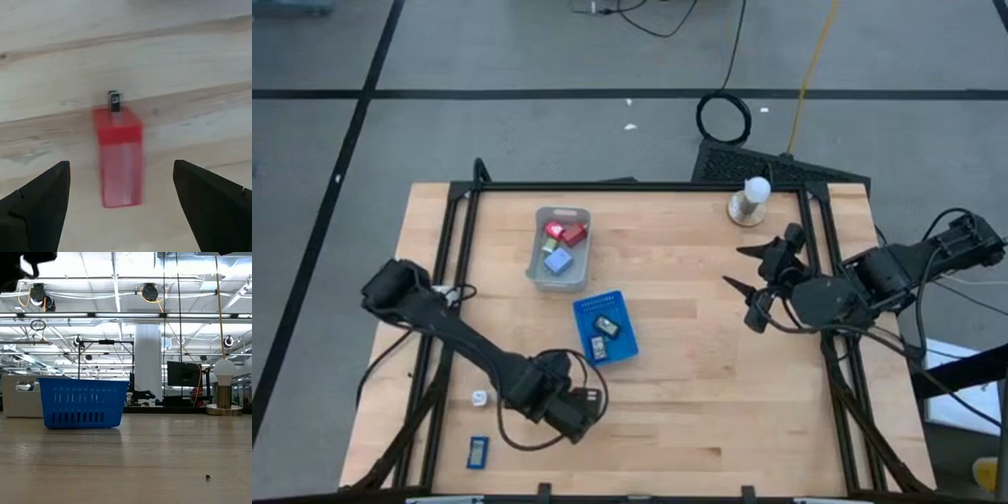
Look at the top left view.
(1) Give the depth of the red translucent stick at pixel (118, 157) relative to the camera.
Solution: Estimated at 134 millimetres.
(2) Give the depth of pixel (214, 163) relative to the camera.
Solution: Estimated at 205 millimetres.
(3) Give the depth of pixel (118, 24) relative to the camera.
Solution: Estimated at 155 millimetres.
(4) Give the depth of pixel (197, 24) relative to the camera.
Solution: Estimated at 166 millimetres.
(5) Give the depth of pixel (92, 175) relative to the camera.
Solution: Estimated at 185 millimetres.
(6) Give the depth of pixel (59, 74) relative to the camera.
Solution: Estimated at 156 millimetres.
